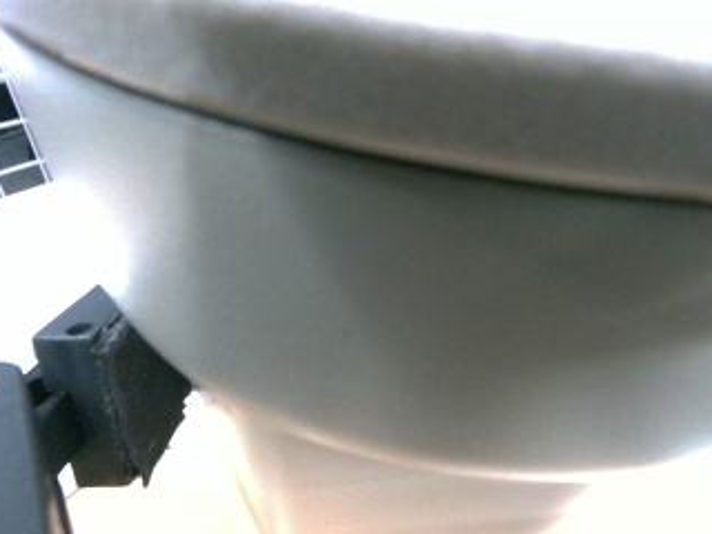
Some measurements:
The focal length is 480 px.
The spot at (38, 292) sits 31.6cm from the camera.
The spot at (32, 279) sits 32.7cm from the camera.
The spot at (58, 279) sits 32.7cm from the camera.
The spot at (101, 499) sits 22.8cm from the camera.
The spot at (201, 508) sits 22.6cm from the camera.
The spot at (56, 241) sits 35.9cm from the camera.
